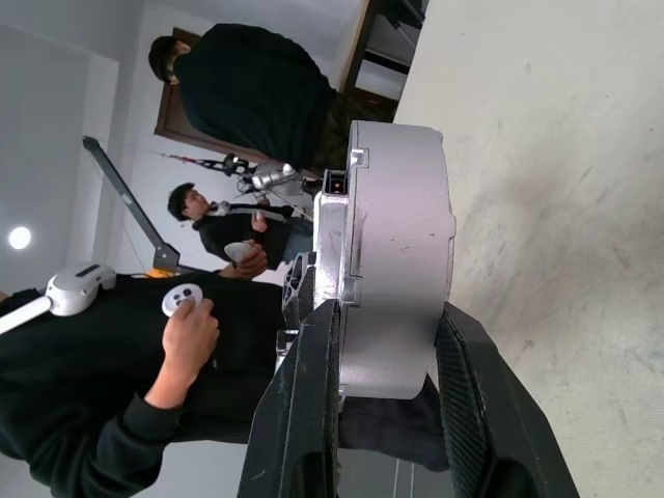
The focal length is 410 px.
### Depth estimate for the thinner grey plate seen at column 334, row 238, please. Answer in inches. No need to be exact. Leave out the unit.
4

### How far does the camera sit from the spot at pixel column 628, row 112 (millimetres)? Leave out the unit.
182

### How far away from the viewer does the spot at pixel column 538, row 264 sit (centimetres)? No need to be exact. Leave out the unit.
21

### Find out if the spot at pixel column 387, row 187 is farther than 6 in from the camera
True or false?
false

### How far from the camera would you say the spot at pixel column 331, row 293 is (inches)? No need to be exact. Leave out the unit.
4

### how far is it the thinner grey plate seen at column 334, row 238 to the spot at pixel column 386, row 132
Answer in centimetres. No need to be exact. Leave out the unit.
3

